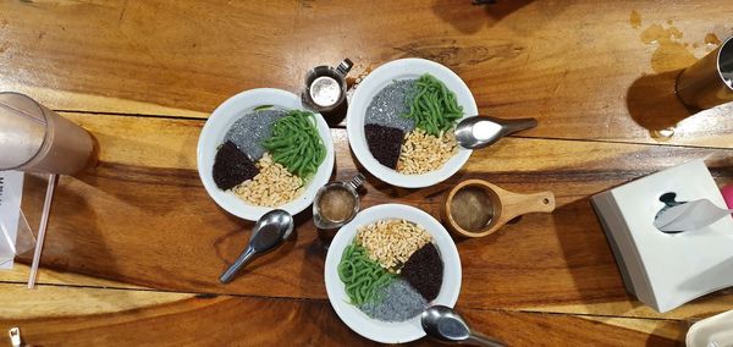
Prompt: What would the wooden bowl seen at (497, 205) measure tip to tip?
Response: approximately 0.143 meters

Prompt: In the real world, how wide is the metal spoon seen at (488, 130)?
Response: approximately 0.035 meters

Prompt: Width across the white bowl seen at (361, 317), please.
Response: approximately 0.170 meters

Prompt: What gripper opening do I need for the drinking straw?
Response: approximately 0.008 meters

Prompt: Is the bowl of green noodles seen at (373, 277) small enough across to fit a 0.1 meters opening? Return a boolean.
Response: false

